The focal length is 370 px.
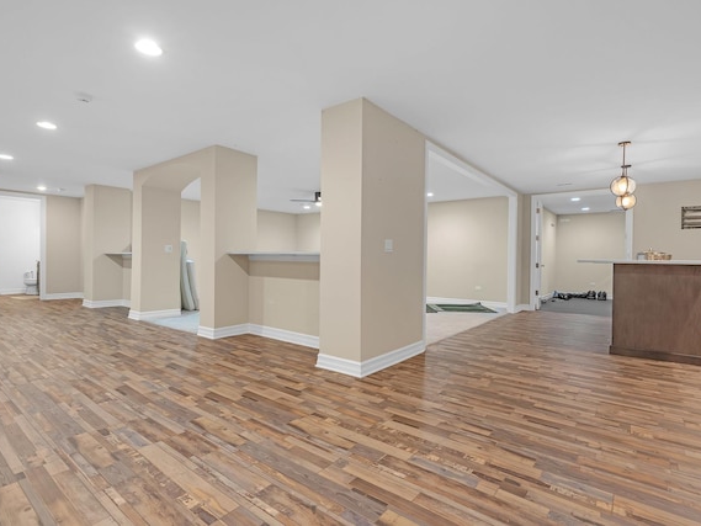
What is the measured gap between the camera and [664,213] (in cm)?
637

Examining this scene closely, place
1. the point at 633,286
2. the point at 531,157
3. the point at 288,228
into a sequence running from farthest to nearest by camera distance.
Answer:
the point at 288,228, the point at 531,157, the point at 633,286

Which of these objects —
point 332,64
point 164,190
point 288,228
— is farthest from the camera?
point 288,228

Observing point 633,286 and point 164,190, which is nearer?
point 633,286

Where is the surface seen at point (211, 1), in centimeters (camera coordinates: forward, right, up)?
(210, -78, 146)

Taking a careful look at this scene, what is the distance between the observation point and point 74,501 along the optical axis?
1607 mm

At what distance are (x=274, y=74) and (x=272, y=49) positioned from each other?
37 cm

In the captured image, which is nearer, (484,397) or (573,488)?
(573,488)

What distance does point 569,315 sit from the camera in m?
7.06

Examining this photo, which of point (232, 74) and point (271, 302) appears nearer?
point (232, 74)

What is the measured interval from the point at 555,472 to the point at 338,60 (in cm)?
287

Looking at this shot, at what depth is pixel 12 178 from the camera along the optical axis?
6955 millimetres

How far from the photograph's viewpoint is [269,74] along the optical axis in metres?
2.94

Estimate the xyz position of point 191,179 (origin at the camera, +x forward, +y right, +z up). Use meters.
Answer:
(6.16, -2.60, 1.37)

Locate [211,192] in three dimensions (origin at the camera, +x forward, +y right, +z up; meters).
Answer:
(4.80, -1.78, 0.90)

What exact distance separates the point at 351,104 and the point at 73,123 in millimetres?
3119

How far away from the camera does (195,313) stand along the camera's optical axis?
6.87 m

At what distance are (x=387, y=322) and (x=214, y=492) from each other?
2274mm

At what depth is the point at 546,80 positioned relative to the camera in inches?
116

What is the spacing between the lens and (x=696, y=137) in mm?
4110

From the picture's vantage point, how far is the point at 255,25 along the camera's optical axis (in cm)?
231

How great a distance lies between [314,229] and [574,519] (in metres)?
11.0

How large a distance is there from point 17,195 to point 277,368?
8.50 m
